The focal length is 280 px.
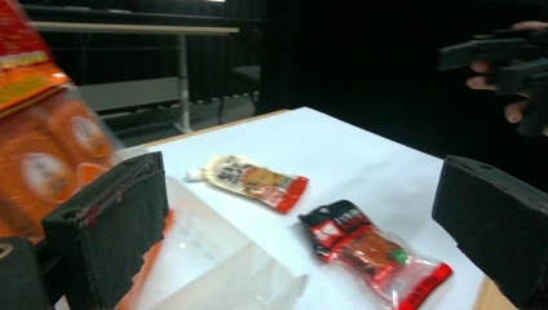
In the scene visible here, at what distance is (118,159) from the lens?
0.278 meters

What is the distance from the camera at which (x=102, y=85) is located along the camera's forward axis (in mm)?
1597

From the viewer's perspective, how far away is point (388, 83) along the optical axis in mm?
1236

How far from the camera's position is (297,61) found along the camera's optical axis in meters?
1.591

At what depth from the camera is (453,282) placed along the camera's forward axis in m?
0.310

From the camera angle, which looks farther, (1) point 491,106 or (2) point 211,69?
(2) point 211,69

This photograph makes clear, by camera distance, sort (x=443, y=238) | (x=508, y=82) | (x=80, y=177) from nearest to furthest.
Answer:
(x=80, y=177) → (x=508, y=82) → (x=443, y=238)

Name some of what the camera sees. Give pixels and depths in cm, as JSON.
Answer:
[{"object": "red-and-black packet", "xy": [371, 248], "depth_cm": 31.2}, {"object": "small spouted pouch", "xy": [250, 180], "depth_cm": 41.9}]

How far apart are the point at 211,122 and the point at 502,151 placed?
6.048 ft

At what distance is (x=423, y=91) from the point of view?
1.116 meters

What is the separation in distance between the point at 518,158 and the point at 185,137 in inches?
40.94

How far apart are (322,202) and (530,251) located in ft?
1.180

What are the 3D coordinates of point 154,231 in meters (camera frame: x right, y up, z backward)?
(-0.035, -0.022, -0.081)

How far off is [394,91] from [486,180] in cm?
127.1

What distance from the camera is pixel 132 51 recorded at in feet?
5.855

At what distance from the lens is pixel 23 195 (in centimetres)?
16.0

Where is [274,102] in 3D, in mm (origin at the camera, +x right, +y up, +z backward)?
(3, 327, -1737)

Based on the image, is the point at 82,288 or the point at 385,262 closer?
the point at 82,288
